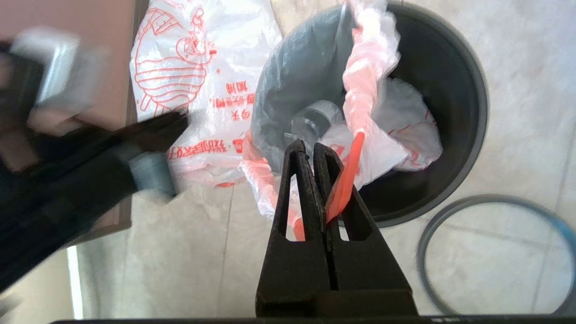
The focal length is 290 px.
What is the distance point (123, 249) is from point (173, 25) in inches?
23.54

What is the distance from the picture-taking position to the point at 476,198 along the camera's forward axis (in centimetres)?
50.9

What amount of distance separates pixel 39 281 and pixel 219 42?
0.84 m

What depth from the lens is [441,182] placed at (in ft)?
1.02

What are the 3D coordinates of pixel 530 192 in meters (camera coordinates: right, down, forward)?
(0.407, 0.049, 0.483)

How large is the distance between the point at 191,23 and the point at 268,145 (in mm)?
388

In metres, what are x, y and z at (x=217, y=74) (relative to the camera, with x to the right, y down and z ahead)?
(-0.154, -0.190, 0.614)

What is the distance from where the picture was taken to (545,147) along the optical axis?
0.47 m

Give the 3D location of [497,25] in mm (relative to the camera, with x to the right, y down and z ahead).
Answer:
(343, -228, 472)

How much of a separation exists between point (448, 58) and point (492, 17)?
27.0 cm

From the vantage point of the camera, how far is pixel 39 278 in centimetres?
80.7

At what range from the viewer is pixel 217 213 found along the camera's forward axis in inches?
27.21

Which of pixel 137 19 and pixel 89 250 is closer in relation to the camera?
pixel 137 19

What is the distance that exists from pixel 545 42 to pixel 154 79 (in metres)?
0.71

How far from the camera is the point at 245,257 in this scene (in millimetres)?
674

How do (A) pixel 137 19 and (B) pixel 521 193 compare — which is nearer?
(B) pixel 521 193

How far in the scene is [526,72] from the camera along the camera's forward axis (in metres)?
0.47

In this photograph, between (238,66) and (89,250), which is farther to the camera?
(89,250)

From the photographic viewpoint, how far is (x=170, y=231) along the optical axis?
0.74m

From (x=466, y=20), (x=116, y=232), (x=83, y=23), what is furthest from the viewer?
(x=116, y=232)

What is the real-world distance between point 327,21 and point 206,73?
1.230ft

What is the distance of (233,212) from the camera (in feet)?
2.22

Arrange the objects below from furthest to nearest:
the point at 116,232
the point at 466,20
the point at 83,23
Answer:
the point at 116,232
the point at 83,23
the point at 466,20
